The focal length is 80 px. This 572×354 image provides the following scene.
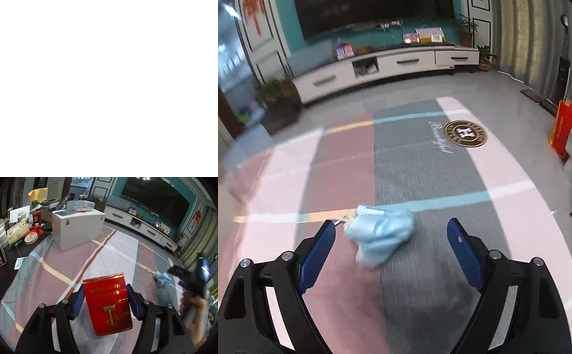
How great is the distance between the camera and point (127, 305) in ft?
0.308

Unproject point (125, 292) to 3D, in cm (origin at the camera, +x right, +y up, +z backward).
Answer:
(2.4, -3.5, -9.9)

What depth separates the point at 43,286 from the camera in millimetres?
161

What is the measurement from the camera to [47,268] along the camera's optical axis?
19.6cm

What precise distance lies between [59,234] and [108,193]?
1.986m

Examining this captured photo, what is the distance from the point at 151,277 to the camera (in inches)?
11.80

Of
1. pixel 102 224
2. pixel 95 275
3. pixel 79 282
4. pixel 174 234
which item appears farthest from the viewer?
pixel 174 234

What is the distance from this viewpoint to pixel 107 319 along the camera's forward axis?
87 millimetres

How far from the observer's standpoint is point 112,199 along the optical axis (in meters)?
1.381

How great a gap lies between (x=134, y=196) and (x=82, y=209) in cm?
186.2

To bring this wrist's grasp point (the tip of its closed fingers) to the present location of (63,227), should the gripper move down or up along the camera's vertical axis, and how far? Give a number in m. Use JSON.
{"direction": "up", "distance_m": 0.137}

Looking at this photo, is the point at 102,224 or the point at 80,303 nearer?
the point at 80,303

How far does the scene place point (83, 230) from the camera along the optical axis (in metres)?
0.264

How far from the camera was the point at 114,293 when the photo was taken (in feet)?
0.322

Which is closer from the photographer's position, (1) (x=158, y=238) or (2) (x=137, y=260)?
(2) (x=137, y=260)

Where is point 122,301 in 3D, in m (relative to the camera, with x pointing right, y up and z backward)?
(0.020, -0.046, -0.095)

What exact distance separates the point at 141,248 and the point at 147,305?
16.75 inches

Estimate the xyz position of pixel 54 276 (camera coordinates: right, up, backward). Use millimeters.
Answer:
(-137, -31, -190)

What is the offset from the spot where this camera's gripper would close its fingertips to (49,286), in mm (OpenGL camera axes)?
(-140, -20, -37)

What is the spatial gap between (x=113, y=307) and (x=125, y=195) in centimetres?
206.9

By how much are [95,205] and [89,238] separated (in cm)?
173.1

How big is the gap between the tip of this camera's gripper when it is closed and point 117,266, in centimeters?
15.8

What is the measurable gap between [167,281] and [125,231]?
5.163 feet

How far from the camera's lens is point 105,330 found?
81 millimetres

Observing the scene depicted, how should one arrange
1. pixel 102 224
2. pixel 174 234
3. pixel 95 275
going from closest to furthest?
1. pixel 95 275
2. pixel 102 224
3. pixel 174 234

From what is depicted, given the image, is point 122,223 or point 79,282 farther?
point 122,223

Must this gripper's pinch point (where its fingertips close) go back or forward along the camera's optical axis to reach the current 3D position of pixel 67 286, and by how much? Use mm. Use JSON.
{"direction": "forward", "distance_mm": 57}
